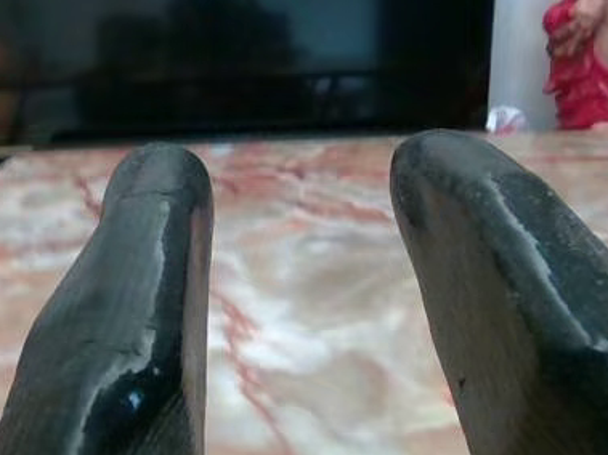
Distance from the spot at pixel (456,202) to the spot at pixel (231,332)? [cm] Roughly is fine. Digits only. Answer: 31
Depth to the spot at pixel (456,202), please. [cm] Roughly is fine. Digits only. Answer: 8
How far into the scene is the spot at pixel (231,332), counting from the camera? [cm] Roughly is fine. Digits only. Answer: 38
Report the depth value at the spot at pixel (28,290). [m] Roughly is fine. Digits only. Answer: 0.44
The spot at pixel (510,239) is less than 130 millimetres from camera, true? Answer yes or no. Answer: yes
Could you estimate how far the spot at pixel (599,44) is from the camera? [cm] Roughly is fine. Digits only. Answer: 127
